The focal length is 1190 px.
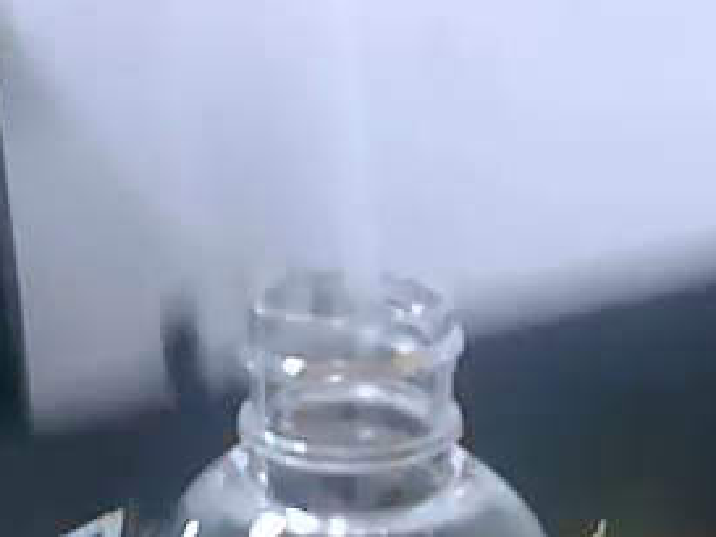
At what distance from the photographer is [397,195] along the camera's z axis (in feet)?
4.47

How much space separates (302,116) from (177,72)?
0.30 m

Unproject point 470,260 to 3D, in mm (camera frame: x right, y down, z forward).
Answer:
(119, -8, 1273)

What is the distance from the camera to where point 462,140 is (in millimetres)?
1250

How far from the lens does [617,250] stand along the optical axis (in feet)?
3.58

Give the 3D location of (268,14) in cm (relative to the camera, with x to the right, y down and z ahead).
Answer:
(-11.4, -32.3, 153.8)

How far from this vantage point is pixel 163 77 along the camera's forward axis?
5.655 feet

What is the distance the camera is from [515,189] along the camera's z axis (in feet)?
3.92

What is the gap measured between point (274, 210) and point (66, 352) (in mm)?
428

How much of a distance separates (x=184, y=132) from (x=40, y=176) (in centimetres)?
22.0

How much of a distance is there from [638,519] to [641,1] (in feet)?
2.11

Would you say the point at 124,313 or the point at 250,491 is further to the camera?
the point at 124,313

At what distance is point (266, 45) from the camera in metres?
1.56

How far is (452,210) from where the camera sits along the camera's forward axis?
1285 millimetres

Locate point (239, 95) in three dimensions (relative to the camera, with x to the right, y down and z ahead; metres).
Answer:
(-0.162, -0.236, 1.638)

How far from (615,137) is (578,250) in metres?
0.12

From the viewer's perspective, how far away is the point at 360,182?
56.15 inches

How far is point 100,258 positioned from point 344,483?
170.3 cm

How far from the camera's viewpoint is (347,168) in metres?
1.45
